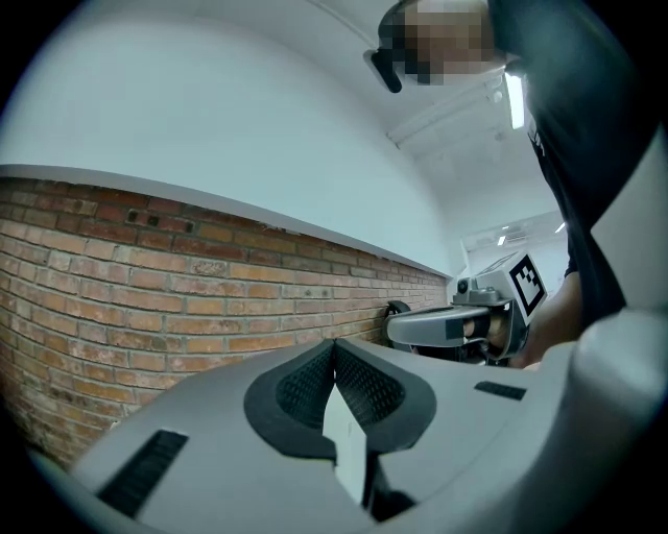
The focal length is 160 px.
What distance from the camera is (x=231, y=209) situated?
40.6 centimetres

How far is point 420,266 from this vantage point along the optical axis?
125.1cm

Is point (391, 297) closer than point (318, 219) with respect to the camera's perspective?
No

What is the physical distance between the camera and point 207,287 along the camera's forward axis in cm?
39.9

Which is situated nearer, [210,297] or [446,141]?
[210,297]

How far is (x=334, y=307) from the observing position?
2.315ft

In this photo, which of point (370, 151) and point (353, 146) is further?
point (370, 151)

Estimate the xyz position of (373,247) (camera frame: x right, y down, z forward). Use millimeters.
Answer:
(203, -85, 772)

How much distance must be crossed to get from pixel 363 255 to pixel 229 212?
2.316ft

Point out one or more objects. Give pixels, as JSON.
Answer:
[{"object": "brick wall", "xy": [157, 281]}]

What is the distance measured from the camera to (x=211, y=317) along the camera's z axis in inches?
15.40

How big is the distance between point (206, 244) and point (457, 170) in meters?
3.390

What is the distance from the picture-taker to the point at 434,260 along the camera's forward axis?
58.92 inches

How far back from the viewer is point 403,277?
1.217 metres

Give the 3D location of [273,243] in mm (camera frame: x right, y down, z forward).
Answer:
(-219, -79, 567)

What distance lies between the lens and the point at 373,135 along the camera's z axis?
1078 millimetres

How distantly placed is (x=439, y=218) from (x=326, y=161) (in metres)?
2.334

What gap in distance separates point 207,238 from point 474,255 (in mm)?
7401
